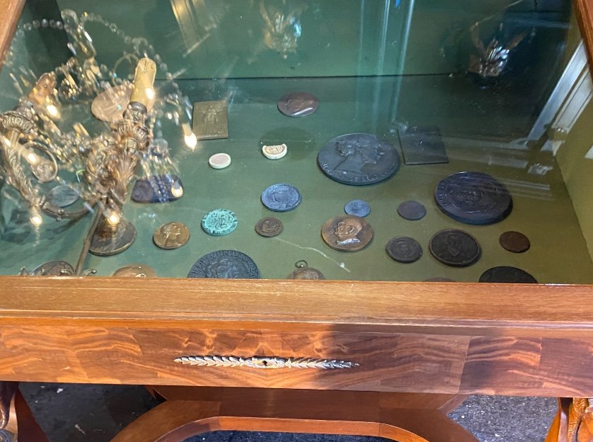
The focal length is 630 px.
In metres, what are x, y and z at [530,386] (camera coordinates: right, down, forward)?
(0.34, 0.24, 0.93)

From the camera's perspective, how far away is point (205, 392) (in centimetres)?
167

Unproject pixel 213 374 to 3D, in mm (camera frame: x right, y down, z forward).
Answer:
(-130, 240, 970)

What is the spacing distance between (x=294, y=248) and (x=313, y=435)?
881 mm

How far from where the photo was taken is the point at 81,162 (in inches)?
50.7

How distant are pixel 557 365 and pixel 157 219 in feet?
2.37

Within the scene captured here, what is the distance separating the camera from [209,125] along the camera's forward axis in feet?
4.43

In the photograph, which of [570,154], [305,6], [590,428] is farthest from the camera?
[305,6]

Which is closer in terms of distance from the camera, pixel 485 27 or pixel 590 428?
pixel 590 428

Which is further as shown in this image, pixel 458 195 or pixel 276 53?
pixel 276 53

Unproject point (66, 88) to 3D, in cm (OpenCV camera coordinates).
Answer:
(-51, -29, 138)

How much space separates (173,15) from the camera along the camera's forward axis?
142 centimetres

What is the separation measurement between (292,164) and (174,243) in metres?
0.30

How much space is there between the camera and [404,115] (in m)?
1.34

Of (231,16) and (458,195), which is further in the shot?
(231,16)

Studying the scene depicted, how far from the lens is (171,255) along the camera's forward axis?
42.6 inches

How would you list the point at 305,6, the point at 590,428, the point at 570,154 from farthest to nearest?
the point at 305,6 → the point at 570,154 → the point at 590,428

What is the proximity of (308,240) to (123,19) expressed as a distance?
27.8 inches

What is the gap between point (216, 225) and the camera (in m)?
1.15

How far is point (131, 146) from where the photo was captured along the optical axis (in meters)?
1.28

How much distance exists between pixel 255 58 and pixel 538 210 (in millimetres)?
718

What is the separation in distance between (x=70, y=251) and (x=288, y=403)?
0.77 metres

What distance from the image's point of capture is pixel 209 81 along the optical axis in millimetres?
1430
